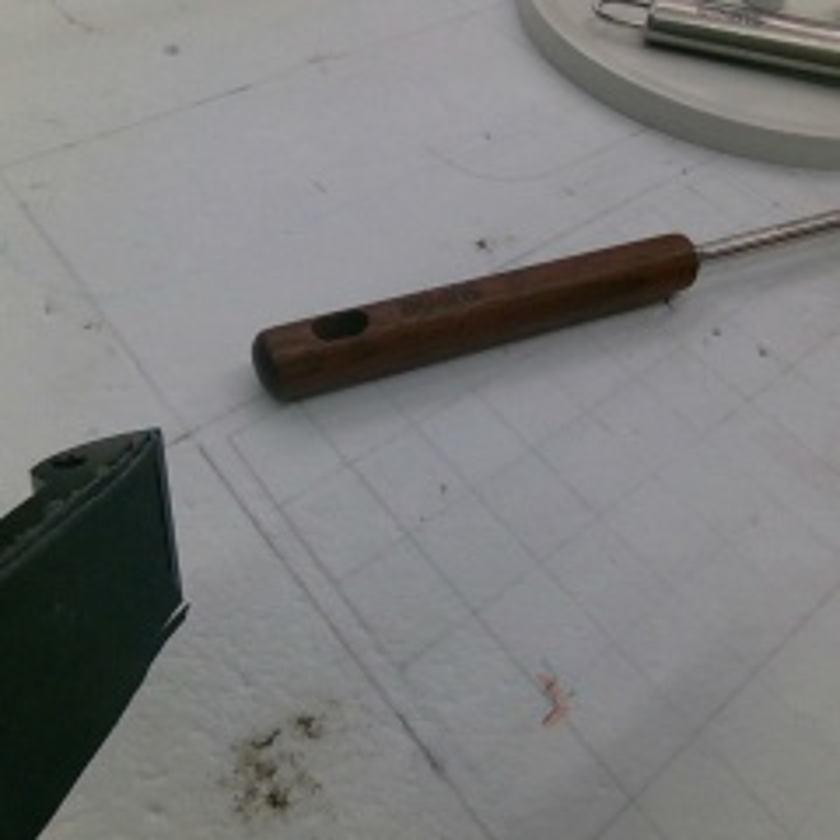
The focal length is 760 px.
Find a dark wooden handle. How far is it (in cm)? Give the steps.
Location: (474, 316)
Opposite edges: (255, 370), (697, 260)
Size in pixels = √((697 − 255)² + (370 − 260)²) = 455 px
Actual size ≈ 12.7 cm
Depth = focal length × actual size ÷ size in pixels = 760 × 12.7 ÷ 455 = 21.2 cm
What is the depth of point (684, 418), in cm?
20.2
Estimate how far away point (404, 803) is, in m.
0.141
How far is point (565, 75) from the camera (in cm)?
29.8
